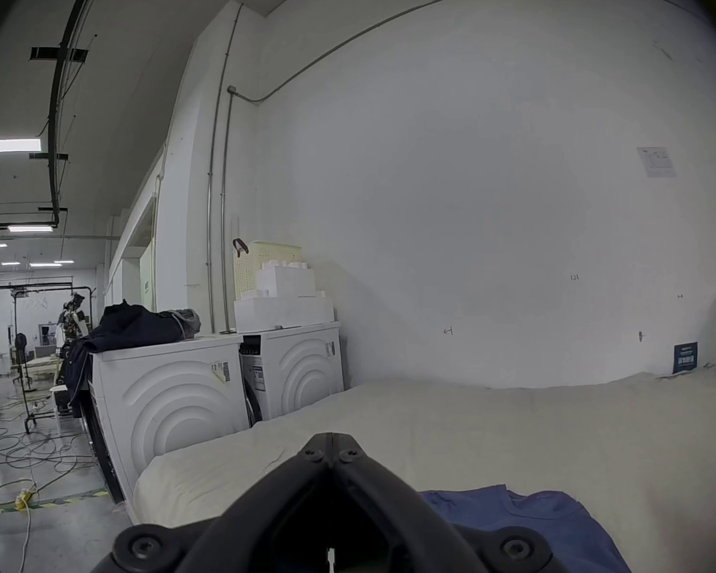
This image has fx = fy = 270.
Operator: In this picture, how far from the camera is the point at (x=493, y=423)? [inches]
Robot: 27.5 in
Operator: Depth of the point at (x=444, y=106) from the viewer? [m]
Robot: 1.323 m
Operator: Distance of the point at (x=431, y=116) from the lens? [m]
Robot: 1.369 m
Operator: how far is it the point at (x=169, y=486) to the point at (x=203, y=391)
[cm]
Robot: 39.8 cm
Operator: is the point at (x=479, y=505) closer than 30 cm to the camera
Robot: no
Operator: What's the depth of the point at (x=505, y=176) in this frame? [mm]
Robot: 1162 mm
